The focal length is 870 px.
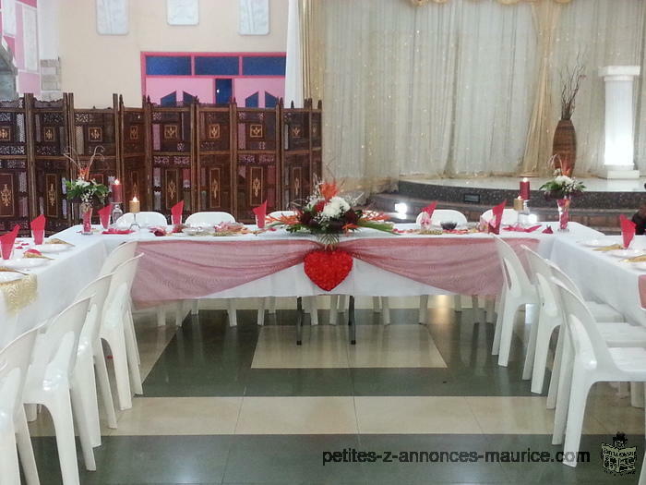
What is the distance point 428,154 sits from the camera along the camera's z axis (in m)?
12.3

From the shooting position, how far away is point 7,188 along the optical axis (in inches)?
329

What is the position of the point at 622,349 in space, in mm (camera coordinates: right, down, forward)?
(1391, 497, 4043)

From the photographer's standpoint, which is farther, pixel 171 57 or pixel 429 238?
pixel 171 57

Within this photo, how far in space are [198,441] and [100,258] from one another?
1.88 m

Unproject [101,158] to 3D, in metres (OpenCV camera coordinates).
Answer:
(-2.08, -0.79, 8.15)

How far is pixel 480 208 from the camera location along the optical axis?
10180 millimetres

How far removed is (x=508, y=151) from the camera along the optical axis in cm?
1241

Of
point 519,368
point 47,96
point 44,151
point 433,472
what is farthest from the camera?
point 47,96

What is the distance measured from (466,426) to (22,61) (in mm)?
8575

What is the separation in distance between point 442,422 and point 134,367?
5.62 ft

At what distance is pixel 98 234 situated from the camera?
593 centimetres

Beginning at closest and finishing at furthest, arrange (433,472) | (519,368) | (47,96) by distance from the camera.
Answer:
(433,472)
(519,368)
(47,96)

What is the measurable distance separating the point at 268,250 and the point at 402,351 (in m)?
1.09

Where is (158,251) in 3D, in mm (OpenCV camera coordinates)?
(-1075, 60, 5680)

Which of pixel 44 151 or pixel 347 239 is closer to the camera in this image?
pixel 347 239

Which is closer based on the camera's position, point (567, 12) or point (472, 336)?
point (472, 336)

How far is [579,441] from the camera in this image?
3.87 meters

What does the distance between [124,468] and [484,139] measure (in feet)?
30.9

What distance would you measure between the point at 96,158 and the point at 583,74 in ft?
23.4

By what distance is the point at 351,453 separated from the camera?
4.04 meters

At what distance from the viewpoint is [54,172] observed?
8.26m

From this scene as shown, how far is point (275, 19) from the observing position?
38.2ft
